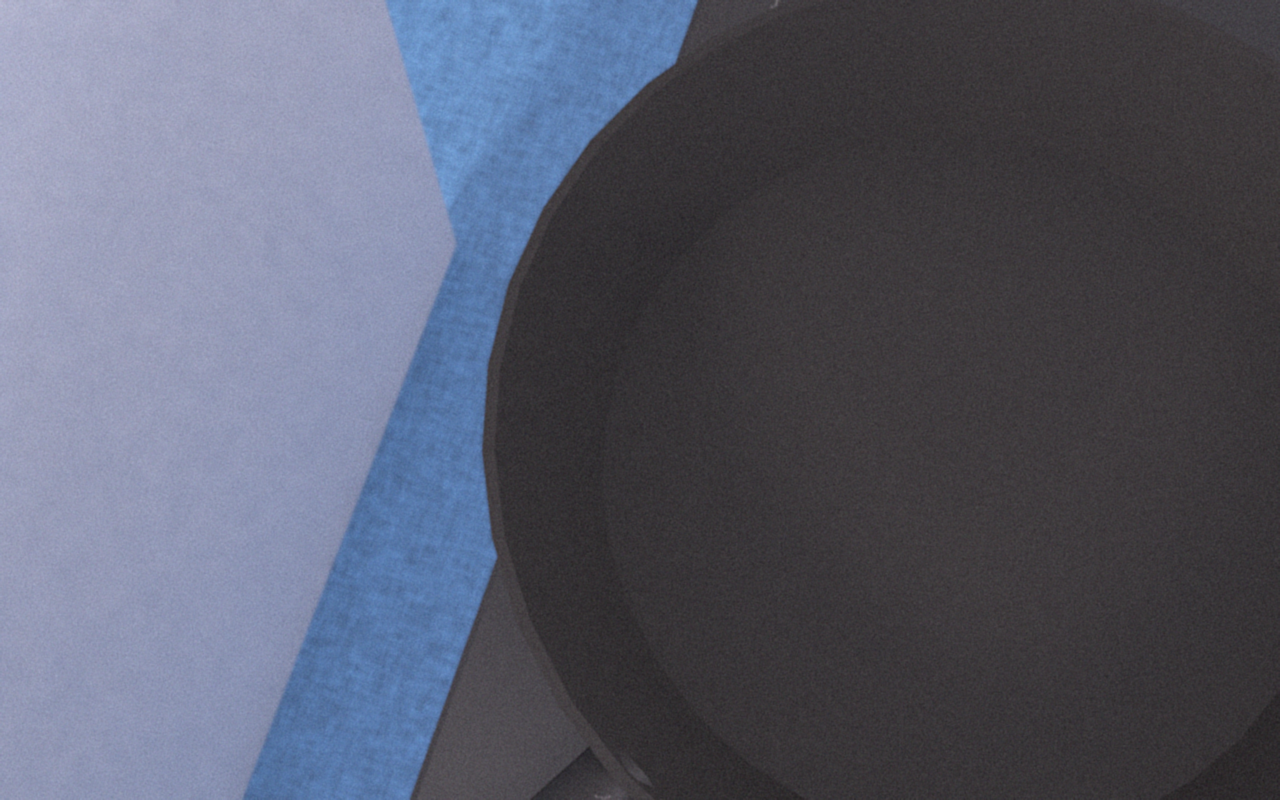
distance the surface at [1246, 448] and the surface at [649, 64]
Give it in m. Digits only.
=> 0.941
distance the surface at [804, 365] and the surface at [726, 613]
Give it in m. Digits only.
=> 0.068
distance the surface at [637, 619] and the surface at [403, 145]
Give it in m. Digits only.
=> 0.688
